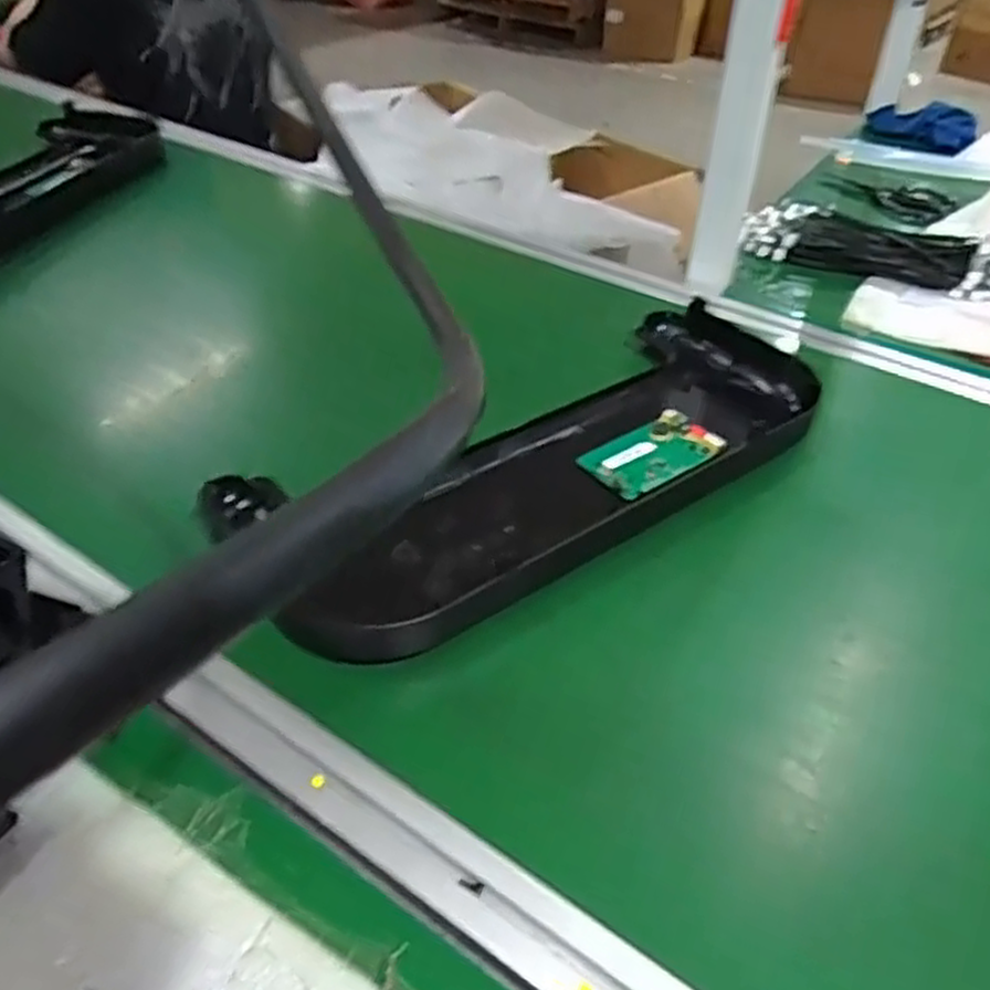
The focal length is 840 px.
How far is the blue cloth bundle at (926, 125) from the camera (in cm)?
135.6
